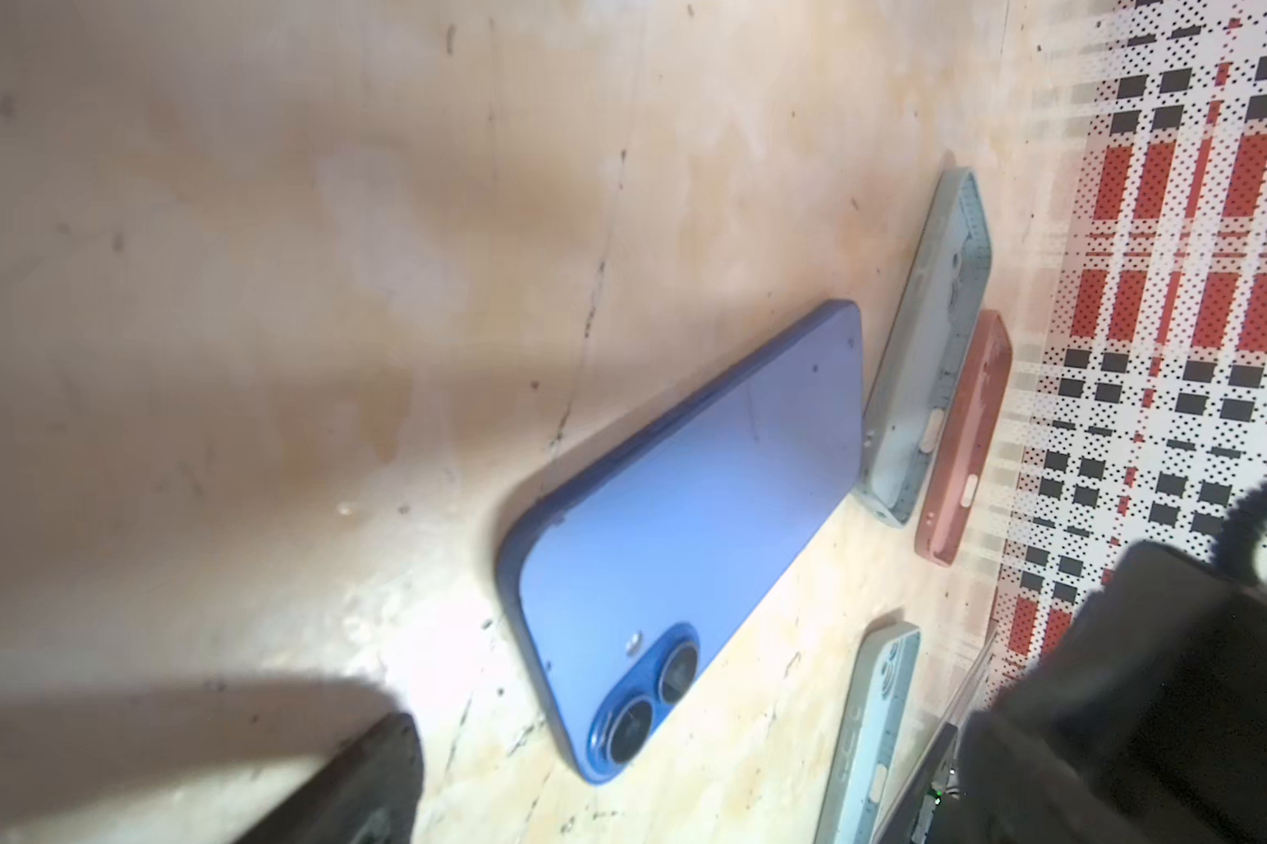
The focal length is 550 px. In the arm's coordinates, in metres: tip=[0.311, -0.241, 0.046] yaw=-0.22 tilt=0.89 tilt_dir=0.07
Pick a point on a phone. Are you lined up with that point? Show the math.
Phone: at (645, 557)
Where the gripper would land if lowered vertically: (562, 671)
Gap right in the picture ≈ 0.025 m
Gap up in the picture ≈ 0.015 m
Picture right, in the arm's axes = (cos(yaw), sin(yaw)) = (cos(-0.22), sin(-0.22)) = (0.976, -0.218)
Picture up, in the arm's axes = (-sin(yaw), cos(yaw)) = (0.218, 0.976)
Move = gap right · picture right + gap up · picture up = 0.025 · (0.976, -0.218) + 0.015 · (0.218, 0.976) = (0.028, 0.009) m
Target = tip + move = (0.311, -0.241) + (0.028, 0.009) = (0.339, -0.232) m
Distance to move = √(0.028² + 0.009²) = 0.029 m
Lined up (within 0.02 m)? 0.029 ≥ 0.02, so no
